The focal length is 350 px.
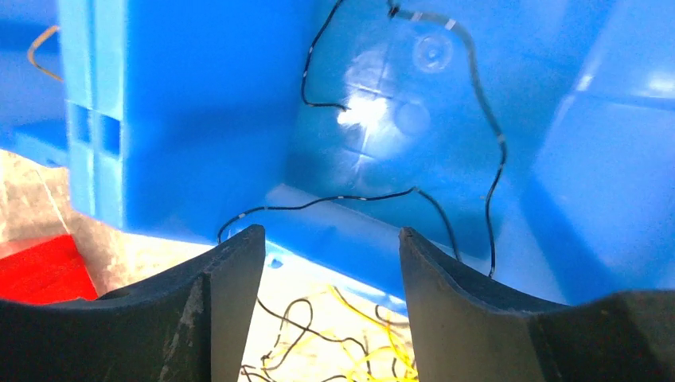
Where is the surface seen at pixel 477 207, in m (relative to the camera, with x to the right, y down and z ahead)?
(0.072, 0.010, 0.184)

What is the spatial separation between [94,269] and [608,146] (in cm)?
39.0

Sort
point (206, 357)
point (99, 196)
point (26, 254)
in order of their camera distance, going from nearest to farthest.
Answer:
point (206, 357) → point (99, 196) → point (26, 254)

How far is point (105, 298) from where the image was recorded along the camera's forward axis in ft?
0.239

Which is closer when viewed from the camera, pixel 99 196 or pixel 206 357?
pixel 206 357

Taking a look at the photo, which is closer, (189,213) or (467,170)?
(189,213)

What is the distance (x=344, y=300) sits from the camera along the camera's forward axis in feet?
0.753

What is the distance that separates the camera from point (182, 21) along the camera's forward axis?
0.334 feet

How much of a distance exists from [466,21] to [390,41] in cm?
3.6

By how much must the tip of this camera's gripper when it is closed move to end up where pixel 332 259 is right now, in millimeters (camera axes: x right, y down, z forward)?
(0, 16, 22)

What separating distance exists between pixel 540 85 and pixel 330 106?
10.4 centimetres

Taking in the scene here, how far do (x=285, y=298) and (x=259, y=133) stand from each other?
13.1 centimetres

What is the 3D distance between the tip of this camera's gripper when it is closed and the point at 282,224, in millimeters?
45

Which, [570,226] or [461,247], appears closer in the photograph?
[570,226]

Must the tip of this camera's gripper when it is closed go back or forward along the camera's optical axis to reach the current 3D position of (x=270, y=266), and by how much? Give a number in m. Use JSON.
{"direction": "forward", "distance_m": 0.027}

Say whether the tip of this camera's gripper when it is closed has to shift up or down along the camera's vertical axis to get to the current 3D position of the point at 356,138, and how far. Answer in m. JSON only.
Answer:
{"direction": "up", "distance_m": 0.047}

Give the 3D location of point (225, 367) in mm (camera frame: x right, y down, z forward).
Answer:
(-35, 53, 102)

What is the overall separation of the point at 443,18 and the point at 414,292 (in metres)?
0.127

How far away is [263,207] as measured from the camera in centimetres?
19.3

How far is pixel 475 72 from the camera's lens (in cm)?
16.5

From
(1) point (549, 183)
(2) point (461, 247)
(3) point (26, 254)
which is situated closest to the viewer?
(1) point (549, 183)

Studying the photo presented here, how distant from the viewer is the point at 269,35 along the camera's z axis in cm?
14.7

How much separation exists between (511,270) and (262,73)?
0.164 metres

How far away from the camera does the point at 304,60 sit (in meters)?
0.187

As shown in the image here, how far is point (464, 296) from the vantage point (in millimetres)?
73

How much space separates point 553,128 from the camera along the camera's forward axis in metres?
0.162

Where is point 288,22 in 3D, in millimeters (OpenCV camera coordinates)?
(-25, -77, 158)
